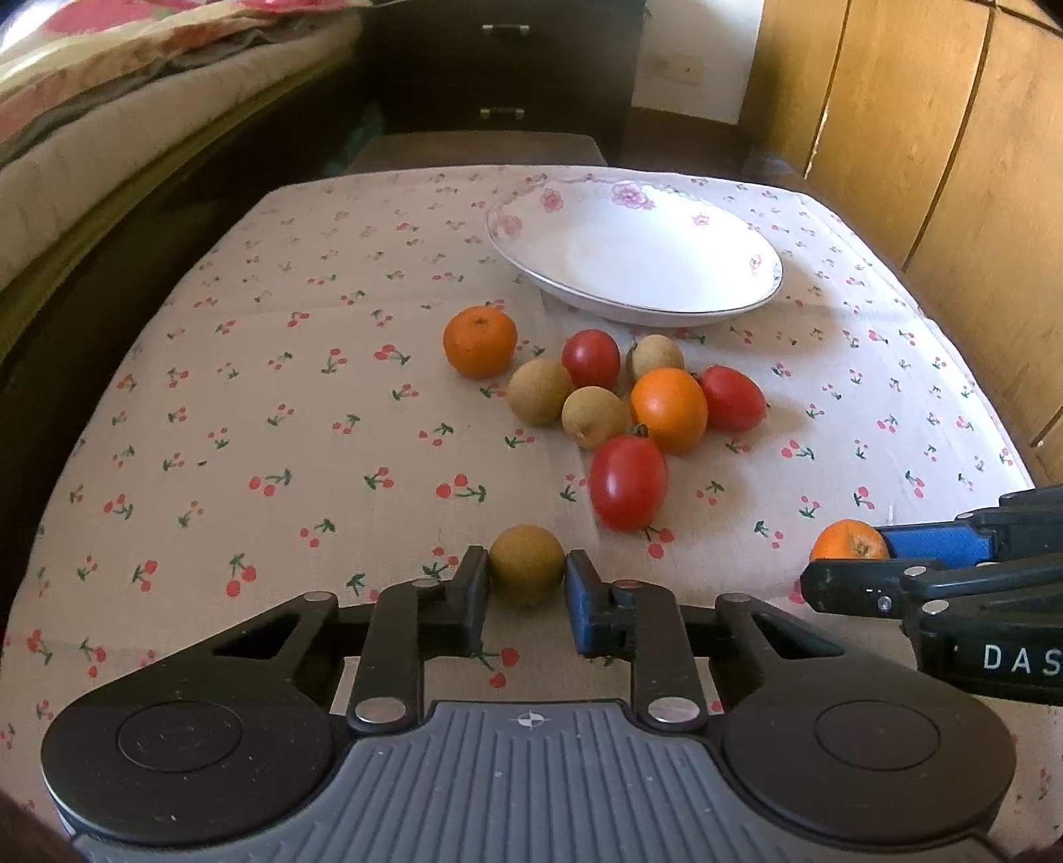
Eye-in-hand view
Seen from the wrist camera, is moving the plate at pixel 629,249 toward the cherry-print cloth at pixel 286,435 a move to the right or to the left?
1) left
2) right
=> 1
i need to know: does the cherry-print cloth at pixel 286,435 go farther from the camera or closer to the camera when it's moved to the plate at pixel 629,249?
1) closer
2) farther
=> 2
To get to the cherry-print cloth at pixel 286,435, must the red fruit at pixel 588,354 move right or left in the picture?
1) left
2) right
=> 1
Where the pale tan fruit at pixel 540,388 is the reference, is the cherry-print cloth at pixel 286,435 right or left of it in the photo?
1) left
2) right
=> 1
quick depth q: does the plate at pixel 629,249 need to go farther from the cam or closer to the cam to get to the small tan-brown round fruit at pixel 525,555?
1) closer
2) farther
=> 1
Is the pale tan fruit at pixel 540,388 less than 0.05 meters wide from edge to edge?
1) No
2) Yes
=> 2
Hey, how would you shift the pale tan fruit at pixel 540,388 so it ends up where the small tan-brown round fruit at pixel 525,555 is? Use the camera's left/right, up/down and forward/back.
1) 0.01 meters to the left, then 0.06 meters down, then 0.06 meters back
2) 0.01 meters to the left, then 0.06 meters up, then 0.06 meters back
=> 1
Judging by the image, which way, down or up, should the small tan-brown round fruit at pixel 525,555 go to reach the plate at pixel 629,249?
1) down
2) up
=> 2
